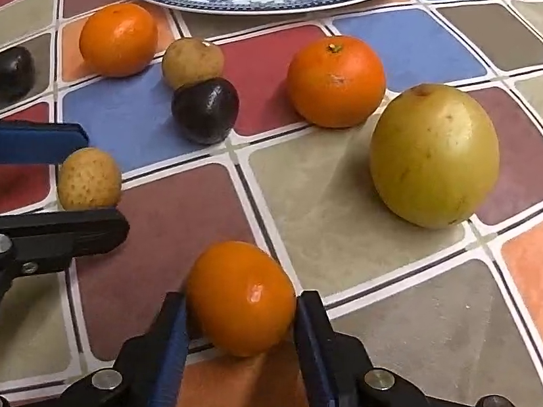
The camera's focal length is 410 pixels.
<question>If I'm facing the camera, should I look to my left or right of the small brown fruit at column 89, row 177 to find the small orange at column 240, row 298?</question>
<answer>left</answer>
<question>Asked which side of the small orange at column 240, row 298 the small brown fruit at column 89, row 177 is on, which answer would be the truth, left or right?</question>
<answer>left</answer>
